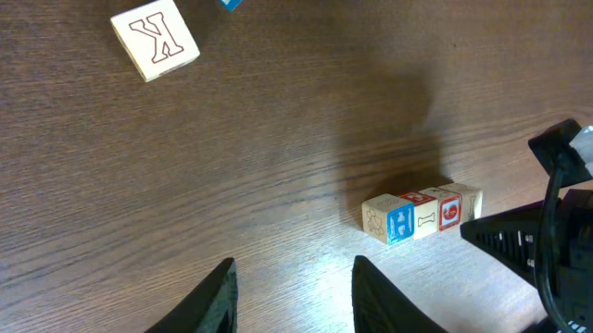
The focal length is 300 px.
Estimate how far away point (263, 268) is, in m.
0.231
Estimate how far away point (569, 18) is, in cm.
37.7
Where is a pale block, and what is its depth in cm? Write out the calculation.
Pixel: (424, 203)
Endpoints: (416, 192), (430, 233)
Size in the image = √((430 - 416)² + (233 - 192)²) = 43 px
True size ≈ 3.8 cm
Depth = focal length × true size / size in the image = 300 × 3.8 / 43 = 26.5 cm
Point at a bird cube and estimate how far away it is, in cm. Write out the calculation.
Pixel: (387, 211)
Endpoints: (363, 219), (413, 219)
Size in the image = 413 - 363 = 50 px
True size ≈ 4.1 cm
Depth = focal length × true size / size in the image = 300 × 4.1 / 50 = 24.6 cm
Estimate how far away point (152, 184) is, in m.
0.187
